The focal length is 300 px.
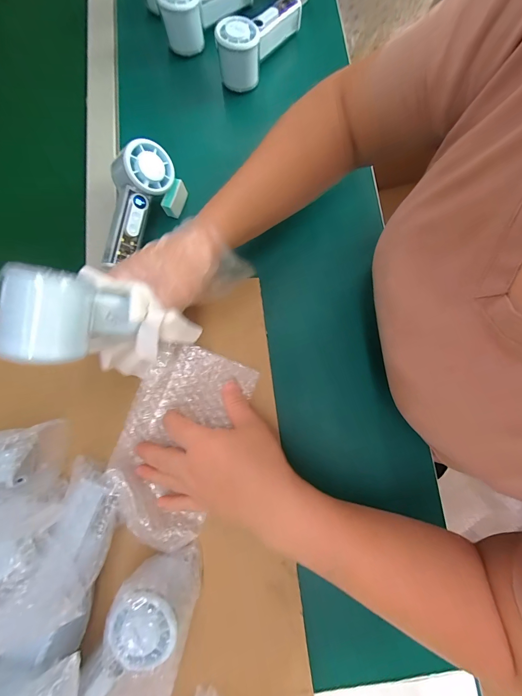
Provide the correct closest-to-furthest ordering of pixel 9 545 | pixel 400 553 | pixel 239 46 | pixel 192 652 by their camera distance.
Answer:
1. pixel 400 553
2. pixel 9 545
3. pixel 192 652
4. pixel 239 46

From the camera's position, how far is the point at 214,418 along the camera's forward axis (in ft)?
1.08

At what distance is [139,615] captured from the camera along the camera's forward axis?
0.25 metres

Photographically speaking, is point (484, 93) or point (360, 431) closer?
point (484, 93)

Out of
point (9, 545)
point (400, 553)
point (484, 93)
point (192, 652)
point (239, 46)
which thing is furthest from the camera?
point (239, 46)

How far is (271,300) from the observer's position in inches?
15.48

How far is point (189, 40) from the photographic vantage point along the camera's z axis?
407 millimetres

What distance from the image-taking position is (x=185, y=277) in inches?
10.80

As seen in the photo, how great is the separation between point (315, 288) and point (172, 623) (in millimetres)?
362

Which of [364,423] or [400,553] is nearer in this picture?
[400,553]

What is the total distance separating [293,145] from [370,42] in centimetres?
70.1

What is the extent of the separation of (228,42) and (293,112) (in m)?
0.17

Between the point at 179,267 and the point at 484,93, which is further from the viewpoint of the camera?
the point at 179,267

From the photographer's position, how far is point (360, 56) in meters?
0.69

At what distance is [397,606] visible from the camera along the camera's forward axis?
9.08 inches

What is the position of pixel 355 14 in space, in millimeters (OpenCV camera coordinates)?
(211, -746, 617)

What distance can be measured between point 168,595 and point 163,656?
0.04 m

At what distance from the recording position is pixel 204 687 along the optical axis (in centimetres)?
29.9

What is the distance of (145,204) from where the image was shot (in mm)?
353

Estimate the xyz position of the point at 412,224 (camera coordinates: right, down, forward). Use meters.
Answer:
(0.122, -0.099, 0.227)

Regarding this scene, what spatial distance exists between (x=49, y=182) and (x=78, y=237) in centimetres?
19.0

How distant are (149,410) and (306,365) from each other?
20.1cm

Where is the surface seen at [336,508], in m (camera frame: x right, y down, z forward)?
(0.064, 0.134, 0.254)
